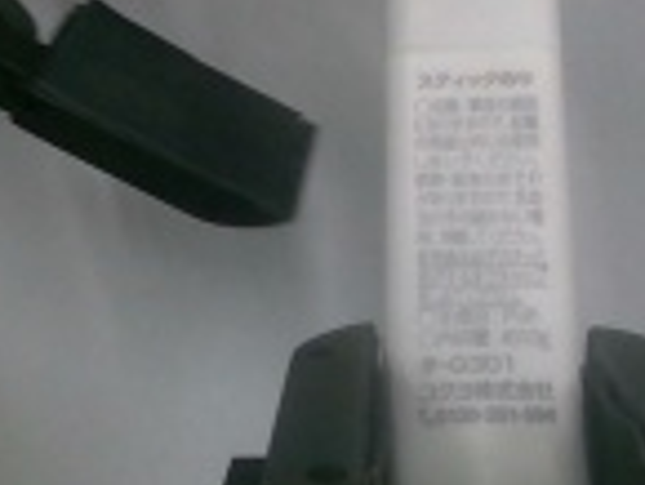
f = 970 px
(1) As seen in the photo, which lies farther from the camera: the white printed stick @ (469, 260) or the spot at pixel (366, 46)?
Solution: spot at pixel (366, 46)
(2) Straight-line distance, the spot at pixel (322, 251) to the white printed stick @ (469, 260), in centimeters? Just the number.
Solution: 9.0
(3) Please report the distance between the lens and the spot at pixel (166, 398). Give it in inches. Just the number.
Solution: 6.7
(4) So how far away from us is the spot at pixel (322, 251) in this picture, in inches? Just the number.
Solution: 6.8
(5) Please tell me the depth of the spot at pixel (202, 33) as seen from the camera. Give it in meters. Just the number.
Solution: 0.193
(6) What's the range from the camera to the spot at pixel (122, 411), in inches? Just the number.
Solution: 6.7
